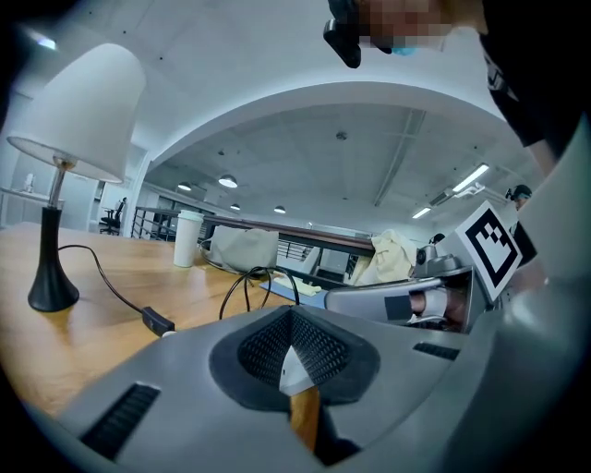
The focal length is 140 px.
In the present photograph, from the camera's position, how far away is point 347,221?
5.33 meters

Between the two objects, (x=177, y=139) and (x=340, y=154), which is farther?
(x=340, y=154)

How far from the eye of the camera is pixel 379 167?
3.12 m

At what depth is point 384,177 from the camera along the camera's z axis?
3.44m

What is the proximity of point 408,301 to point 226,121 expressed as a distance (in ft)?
6.56

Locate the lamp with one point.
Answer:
(79, 111)

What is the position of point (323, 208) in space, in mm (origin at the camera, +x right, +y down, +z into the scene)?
(1269, -1157, 5539)

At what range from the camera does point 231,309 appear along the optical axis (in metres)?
0.25

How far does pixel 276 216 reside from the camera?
617.2 cm

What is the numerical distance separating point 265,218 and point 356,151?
4.63 metres

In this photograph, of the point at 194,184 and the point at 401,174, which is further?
the point at 194,184

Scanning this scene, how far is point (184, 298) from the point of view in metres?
0.23

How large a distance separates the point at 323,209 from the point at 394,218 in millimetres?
2906

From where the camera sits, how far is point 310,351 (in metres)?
0.07

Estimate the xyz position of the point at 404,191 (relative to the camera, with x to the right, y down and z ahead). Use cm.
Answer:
(362.8, -145.4, 366.7)

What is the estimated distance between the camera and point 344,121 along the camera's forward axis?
2.18 meters

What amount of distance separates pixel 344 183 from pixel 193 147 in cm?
507.3

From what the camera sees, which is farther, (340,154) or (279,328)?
(340,154)
